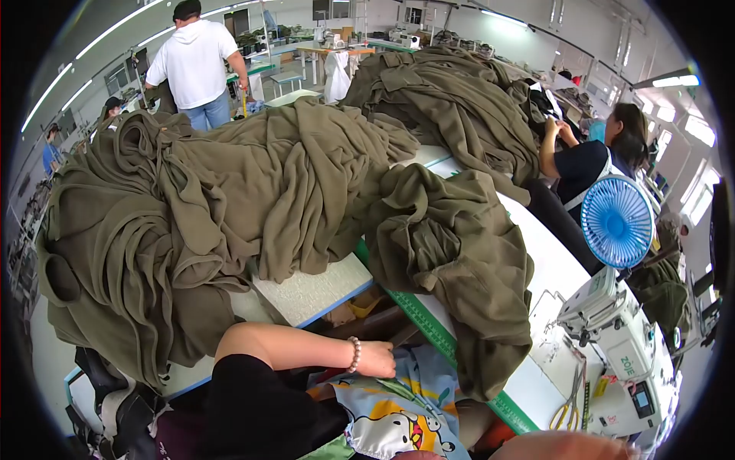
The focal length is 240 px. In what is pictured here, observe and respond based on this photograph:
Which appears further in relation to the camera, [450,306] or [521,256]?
[521,256]

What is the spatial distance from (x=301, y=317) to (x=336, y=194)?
0.785ft

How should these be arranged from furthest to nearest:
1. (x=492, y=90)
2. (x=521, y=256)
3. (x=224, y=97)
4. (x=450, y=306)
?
(x=224, y=97), (x=492, y=90), (x=521, y=256), (x=450, y=306)

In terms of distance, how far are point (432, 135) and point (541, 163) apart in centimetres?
47.3

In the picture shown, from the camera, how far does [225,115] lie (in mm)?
1343

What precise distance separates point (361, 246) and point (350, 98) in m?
0.799

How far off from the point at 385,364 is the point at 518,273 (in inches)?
12.43

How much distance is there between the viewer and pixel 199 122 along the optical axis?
1270 millimetres

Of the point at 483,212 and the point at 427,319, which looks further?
the point at 483,212

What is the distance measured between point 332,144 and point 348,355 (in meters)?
0.415

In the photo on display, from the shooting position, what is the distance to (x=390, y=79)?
2.340 ft

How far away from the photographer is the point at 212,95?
111.3cm

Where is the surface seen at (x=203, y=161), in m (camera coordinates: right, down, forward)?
(-0.339, -0.152, 0.381)

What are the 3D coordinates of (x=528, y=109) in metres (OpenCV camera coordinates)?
(0.847, -0.667, 0.913)

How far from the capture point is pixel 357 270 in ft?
1.520

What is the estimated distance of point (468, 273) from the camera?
322 mm

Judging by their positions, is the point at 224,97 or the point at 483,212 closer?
the point at 483,212

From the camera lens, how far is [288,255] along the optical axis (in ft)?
1.324

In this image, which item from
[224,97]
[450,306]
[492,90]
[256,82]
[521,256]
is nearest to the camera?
[450,306]

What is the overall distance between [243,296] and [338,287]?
0.194 m

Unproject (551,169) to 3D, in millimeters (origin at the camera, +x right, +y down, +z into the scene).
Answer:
(715, -257, 696)

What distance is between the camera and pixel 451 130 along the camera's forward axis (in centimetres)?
66.6

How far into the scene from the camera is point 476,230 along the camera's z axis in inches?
15.73
